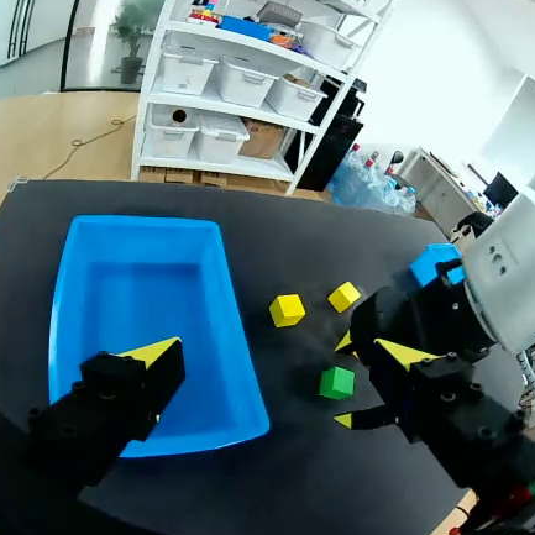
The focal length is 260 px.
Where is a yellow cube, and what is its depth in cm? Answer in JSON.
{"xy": [287, 310], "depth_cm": 30.6}
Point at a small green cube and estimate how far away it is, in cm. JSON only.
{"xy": [336, 384], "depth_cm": 25.9}
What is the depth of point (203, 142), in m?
1.40
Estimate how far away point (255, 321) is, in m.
0.31
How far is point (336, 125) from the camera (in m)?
1.66
